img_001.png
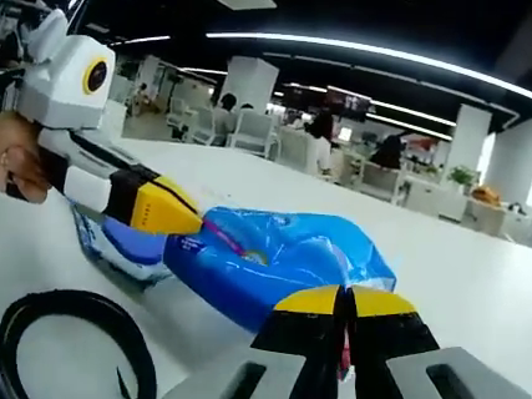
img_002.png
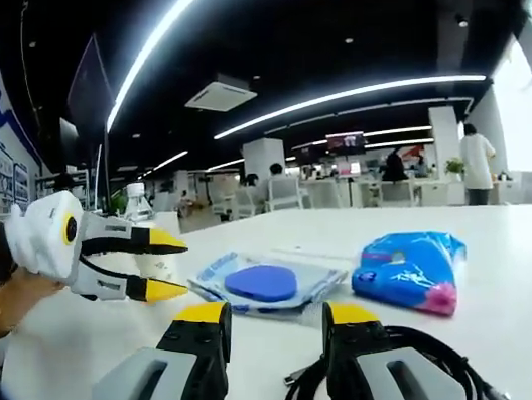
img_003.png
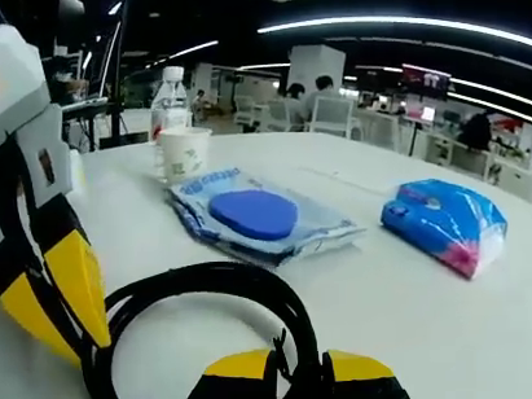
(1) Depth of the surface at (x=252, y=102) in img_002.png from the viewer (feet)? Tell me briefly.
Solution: About 13.1 feet.
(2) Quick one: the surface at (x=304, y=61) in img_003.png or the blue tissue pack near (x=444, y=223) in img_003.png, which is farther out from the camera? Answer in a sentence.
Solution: The surface at (x=304, y=61) in img_003.png, it's more distant.
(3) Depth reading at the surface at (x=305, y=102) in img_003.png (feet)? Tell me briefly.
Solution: Looks like 11.0 feet.
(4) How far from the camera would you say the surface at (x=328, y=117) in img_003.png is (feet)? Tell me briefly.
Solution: Looks like 10.0 feet.
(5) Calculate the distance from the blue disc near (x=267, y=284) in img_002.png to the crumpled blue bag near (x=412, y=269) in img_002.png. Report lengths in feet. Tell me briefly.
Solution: Roughly 0.6 feet in a straight line.
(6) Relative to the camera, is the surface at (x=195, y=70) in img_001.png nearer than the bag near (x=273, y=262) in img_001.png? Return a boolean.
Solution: False
